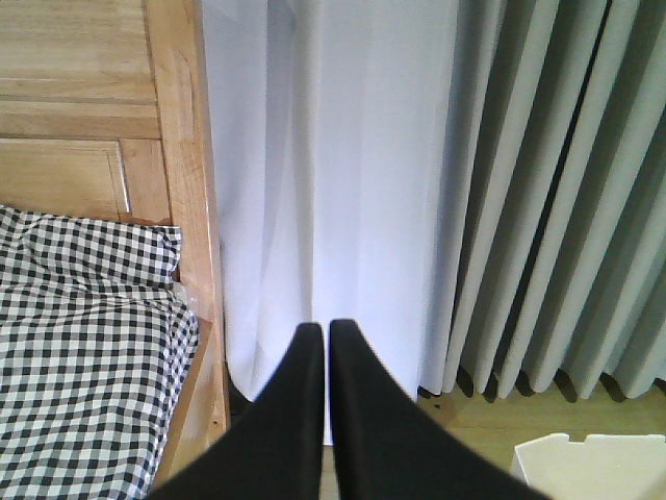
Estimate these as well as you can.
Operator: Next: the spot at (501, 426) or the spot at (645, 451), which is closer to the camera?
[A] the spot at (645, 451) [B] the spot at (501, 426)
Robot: [A]
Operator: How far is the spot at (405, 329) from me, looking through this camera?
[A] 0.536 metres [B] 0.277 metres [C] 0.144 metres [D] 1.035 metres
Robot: [D]
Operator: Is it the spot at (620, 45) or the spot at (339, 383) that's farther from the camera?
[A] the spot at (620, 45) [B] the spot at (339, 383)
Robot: [A]
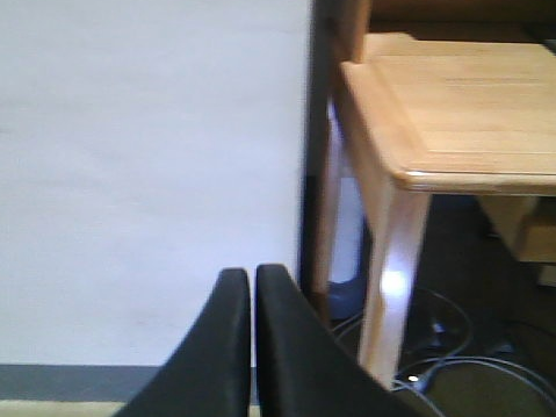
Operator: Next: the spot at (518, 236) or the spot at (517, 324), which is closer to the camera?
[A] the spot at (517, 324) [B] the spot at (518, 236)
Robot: [B]
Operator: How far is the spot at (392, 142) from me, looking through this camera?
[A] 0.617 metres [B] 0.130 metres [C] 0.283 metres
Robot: [A]
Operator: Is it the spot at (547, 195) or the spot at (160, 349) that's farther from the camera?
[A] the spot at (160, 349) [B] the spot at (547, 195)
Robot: [A]
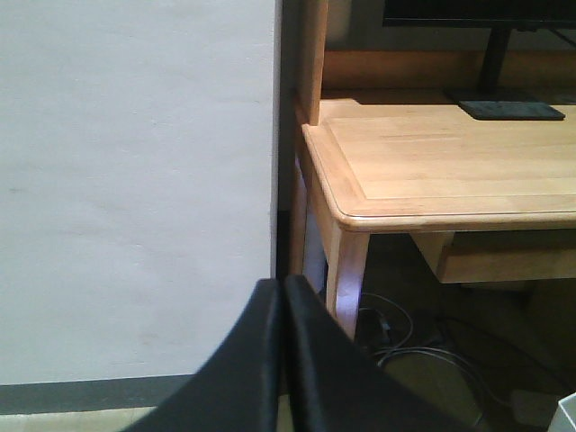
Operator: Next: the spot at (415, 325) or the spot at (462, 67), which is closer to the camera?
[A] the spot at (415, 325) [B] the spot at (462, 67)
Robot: [B]
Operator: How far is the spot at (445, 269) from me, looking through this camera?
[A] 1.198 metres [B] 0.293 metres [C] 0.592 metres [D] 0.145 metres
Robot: [C]
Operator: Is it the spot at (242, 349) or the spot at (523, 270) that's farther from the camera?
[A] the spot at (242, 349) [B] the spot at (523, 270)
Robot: [B]
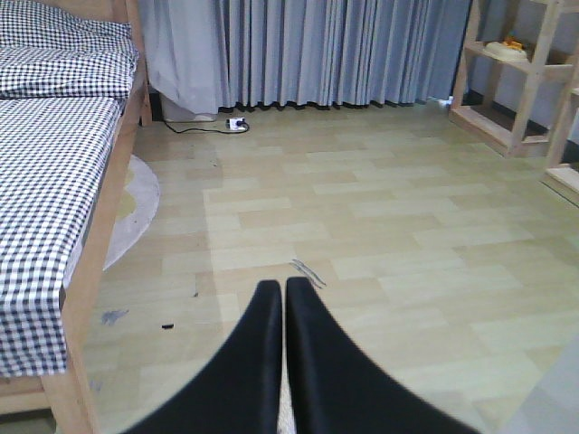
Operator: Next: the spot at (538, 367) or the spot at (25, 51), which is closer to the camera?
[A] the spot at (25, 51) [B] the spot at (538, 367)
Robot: [B]
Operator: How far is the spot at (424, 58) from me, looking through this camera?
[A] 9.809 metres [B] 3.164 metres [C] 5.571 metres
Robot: [B]
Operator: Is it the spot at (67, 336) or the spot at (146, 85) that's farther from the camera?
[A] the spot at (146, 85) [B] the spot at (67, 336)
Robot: [A]
